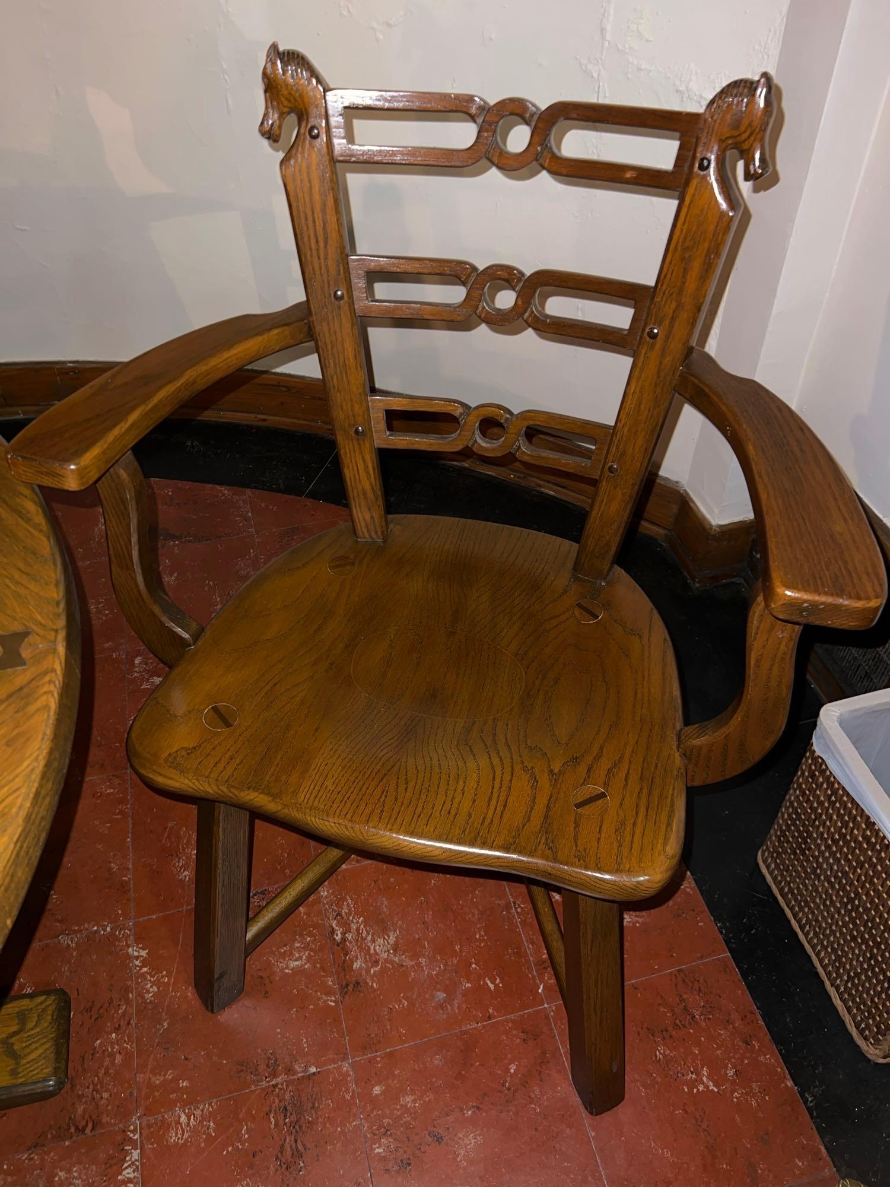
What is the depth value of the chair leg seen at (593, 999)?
It's roughly 1286 mm from the lens.
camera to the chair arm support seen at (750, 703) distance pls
Somewhere near 1094 mm.
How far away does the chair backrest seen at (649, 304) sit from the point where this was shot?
Estimated at 1189 mm.
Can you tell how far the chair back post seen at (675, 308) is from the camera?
Around 1177 mm.
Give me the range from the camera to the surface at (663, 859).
That's 1083 mm.
